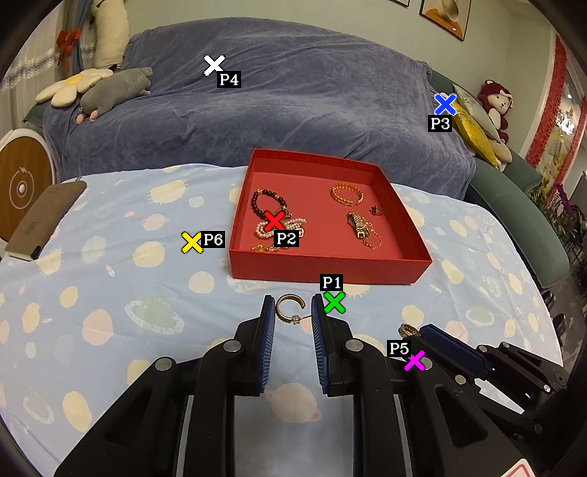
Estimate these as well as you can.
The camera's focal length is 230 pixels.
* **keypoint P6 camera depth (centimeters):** 27.3
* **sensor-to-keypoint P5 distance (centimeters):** 6.6
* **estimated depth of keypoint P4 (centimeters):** 83.6
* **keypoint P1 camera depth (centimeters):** 24.9
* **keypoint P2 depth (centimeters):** 32.5
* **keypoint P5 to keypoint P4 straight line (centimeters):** 132.4
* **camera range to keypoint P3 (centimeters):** 104.6
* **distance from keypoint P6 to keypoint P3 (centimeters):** 167.9
